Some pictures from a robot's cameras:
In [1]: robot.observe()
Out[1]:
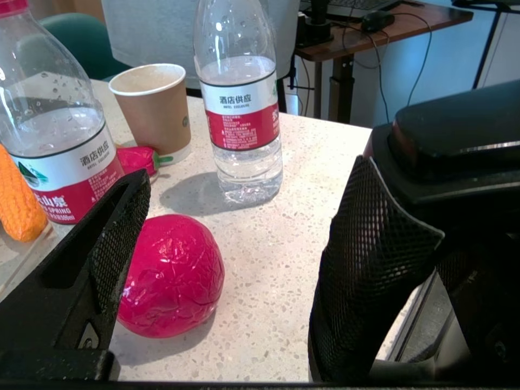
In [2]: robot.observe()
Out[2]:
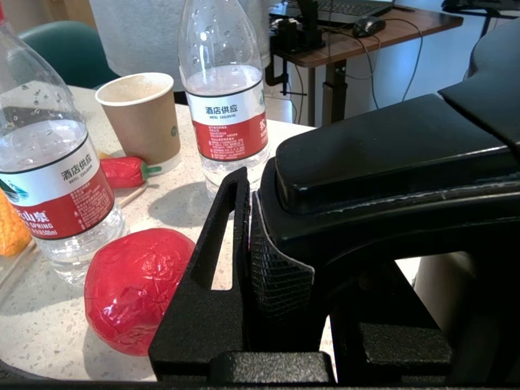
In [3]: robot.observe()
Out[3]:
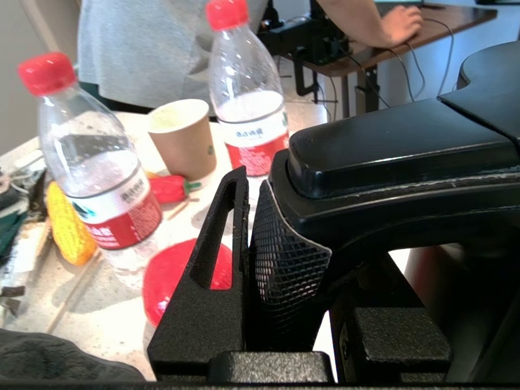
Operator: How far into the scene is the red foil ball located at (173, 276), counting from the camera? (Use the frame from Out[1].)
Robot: approx. 8.0 in
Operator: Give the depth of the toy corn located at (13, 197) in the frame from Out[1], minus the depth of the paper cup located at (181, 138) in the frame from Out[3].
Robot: -3.2 in
